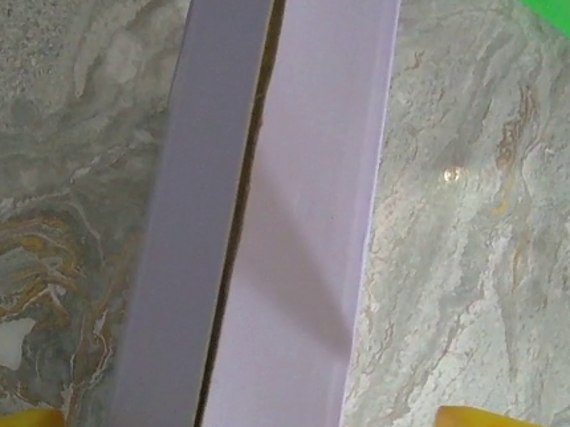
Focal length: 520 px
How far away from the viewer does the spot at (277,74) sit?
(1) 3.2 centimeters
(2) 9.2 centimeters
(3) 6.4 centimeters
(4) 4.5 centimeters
2
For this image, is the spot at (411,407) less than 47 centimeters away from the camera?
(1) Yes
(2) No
1
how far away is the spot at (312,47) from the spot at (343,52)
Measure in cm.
0.8 centimeters
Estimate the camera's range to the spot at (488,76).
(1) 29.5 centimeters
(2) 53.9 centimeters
1
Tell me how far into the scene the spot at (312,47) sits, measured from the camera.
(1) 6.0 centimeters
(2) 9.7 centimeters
2
